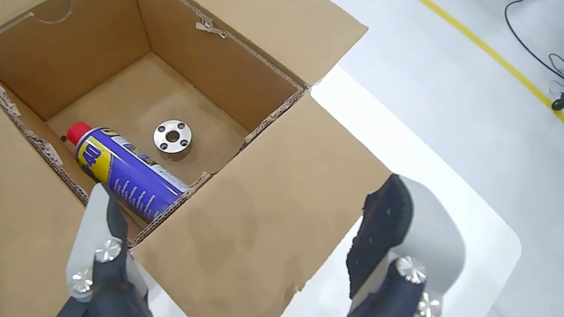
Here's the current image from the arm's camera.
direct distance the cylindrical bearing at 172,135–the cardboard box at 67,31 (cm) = 19.3
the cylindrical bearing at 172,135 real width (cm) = 5.7
